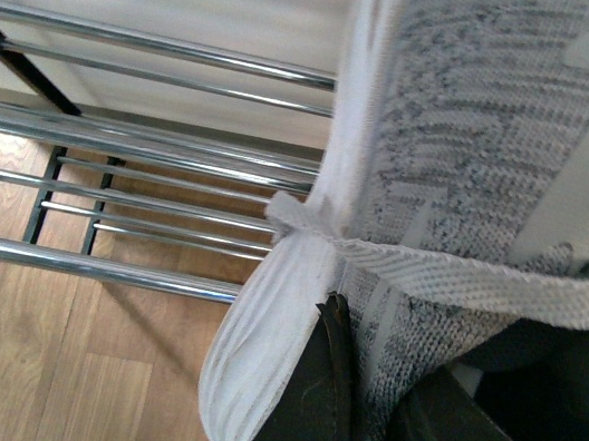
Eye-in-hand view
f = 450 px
[request] camera to the held sneaker at (483, 160) distance pls
[reply] 0.065 m
[request] Give me the direct distance from the held sneaker at (483, 160) to point (395, 189).
[reply] 0.016 m
[request] Distance of point (395, 189) from the lens?
[reply] 0.076 m
[request] Roughly how far is point (572, 208) from point (433, 86) in the actual scene?
[reply] 0.030 m
